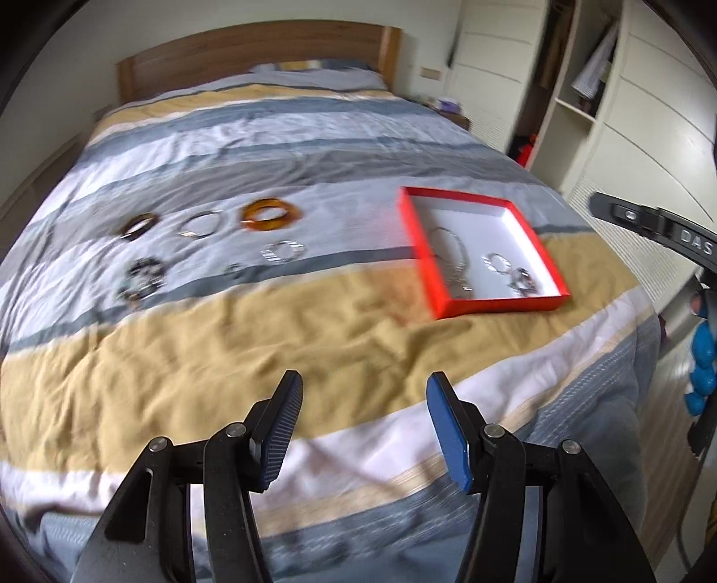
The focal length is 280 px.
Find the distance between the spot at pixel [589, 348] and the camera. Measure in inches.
11.1
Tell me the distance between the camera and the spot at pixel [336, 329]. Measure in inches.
10.2
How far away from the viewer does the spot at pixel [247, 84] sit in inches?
37.9
